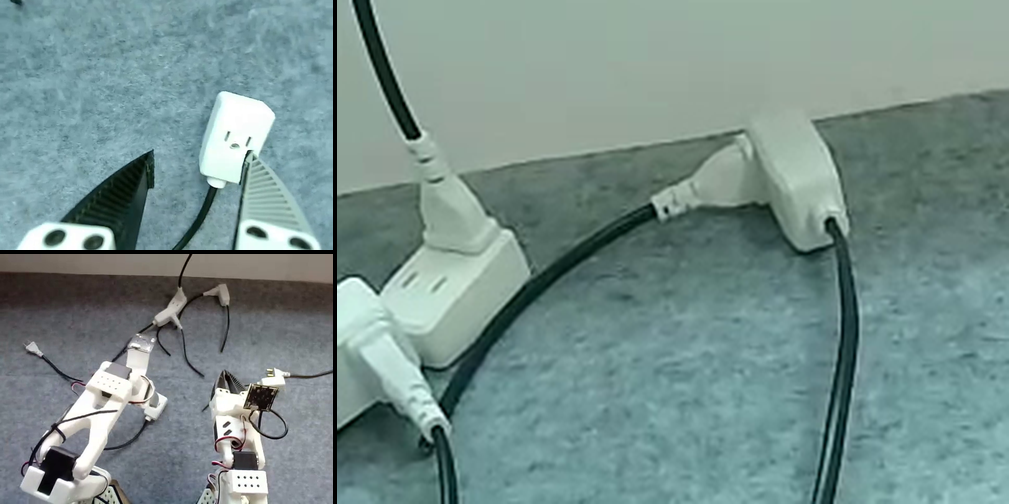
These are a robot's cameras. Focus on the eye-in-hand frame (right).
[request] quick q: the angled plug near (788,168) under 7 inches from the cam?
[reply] No.
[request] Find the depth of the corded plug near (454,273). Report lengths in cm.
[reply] 35.9 centimetres or so.
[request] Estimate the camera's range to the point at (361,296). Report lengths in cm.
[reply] I'd estimate 32.0 centimetres.
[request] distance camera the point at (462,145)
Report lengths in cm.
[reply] About 45.3 centimetres from the camera.
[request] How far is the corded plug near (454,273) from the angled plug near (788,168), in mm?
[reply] 109 millimetres or so.
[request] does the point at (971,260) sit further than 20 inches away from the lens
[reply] No.
